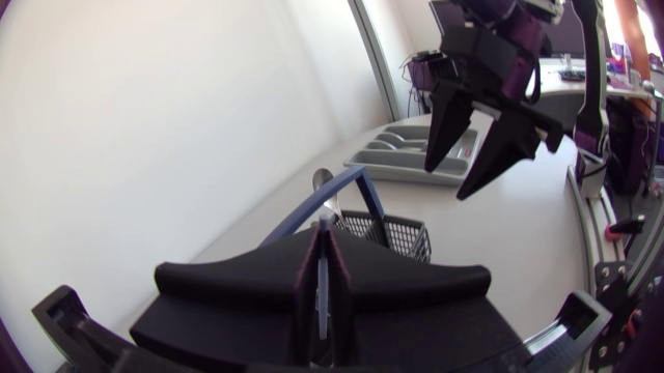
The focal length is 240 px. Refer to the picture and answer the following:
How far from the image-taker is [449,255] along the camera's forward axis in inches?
13.32

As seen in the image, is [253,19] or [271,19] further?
[271,19]

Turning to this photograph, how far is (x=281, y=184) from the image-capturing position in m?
0.858

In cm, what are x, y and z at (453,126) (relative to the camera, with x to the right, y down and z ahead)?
(13.5, -4.3, 21.2)

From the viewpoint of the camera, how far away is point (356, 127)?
122.4cm

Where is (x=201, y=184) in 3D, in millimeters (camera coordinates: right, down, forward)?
(-367, 49, 650)

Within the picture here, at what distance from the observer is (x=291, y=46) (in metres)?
0.898

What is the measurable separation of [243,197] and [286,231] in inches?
23.61

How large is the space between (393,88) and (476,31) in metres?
0.934

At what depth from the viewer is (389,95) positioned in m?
1.013

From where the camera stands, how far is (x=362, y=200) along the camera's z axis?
1.941 ft

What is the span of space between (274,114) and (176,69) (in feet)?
1.297

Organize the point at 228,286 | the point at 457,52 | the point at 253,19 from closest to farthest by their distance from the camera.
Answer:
1. the point at 228,286
2. the point at 457,52
3. the point at 253,19

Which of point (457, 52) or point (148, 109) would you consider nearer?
point (457, 52)

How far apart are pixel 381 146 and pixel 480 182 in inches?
23.12

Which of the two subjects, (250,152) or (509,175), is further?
(250,152)

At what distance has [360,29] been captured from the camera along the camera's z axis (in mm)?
899

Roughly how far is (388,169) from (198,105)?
1.927ft

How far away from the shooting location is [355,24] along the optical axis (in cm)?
124.6

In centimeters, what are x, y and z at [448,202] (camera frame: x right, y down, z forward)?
(27.2, 7.2, 45.2)

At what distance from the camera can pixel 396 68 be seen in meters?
1.622

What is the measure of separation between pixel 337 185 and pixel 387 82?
34.78 inches

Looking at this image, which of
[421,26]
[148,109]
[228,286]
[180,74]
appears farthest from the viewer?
[421,26]
